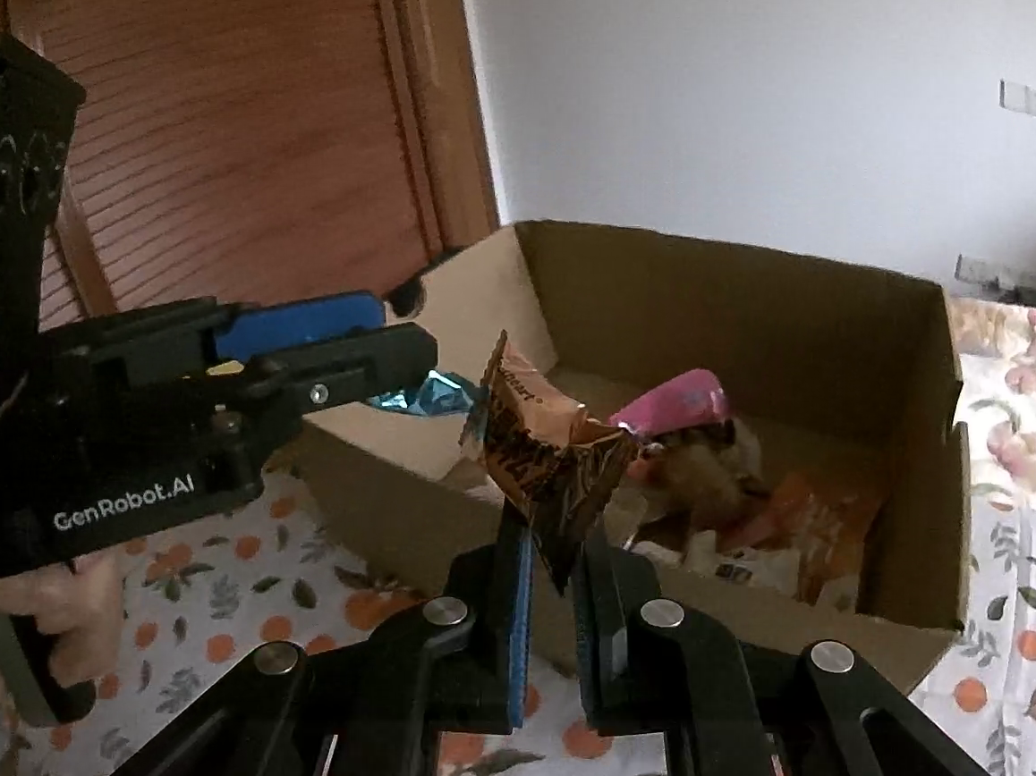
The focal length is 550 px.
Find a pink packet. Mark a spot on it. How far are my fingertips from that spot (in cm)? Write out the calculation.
Where the fingertips would meet: at (552, 514), depth ≈ 12.9 cm
Pink packet: at (688, 400), depth ≈ 30.1 cm
Forward = object depth - fingertip depth = 30.1 - 12.9 = 17.2 cm
Right of the fingertips ≈ 7.7 cm
Down from the fingertips ≈ -1.5 cm
Total distance = sqrt(forward^2 + right^2 + down^2) = sqrt(17.2^2 + 7.7^2 + (-1.5)^2) = 18.9 cm
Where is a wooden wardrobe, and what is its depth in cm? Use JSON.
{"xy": [246, 139], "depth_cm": 72.2}
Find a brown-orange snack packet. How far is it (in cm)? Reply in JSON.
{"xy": [554, 461], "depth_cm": 10.6}
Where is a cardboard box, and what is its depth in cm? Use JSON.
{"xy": [837, 360], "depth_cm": 31.6}
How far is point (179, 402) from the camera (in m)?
0.10
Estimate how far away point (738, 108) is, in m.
1.58
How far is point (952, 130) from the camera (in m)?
1.24
